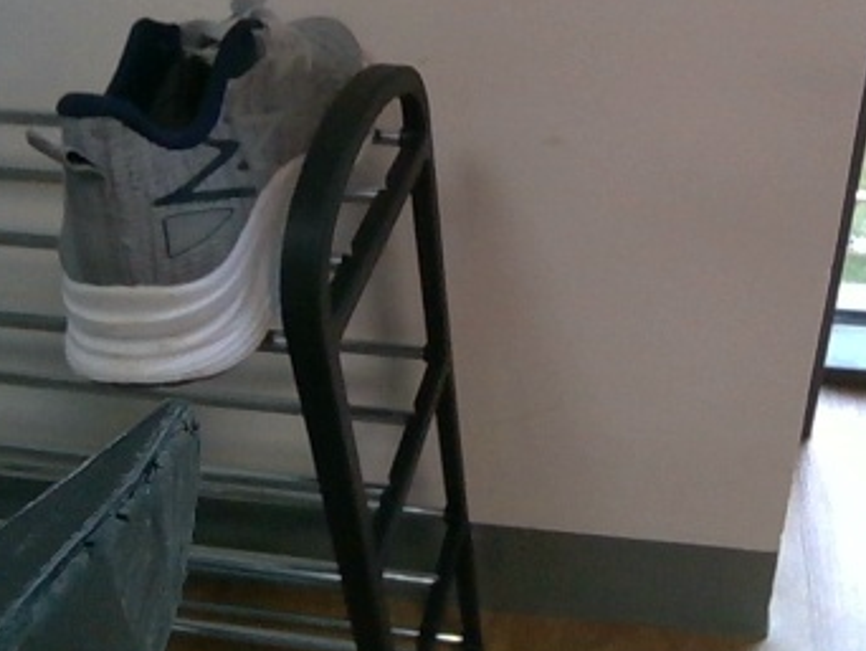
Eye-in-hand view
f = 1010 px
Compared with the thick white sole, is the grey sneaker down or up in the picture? up
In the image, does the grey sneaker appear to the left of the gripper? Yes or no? Yes
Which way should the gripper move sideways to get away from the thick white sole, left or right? right
